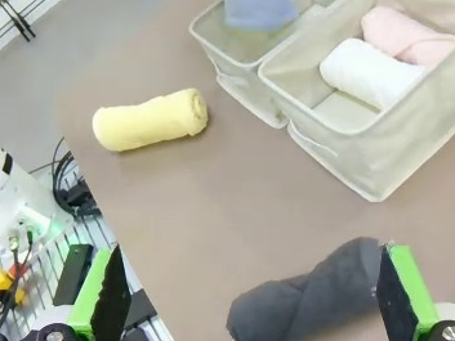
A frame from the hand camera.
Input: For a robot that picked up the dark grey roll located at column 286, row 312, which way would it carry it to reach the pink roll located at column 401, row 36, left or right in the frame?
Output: Right.
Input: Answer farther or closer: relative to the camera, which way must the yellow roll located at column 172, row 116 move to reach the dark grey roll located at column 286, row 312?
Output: Closer.
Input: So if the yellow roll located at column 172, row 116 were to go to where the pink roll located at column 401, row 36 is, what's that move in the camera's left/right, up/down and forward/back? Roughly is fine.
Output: 37cm right, 12cm up, 13cm back.
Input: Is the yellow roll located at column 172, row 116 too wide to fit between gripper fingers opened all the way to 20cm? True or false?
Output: False.
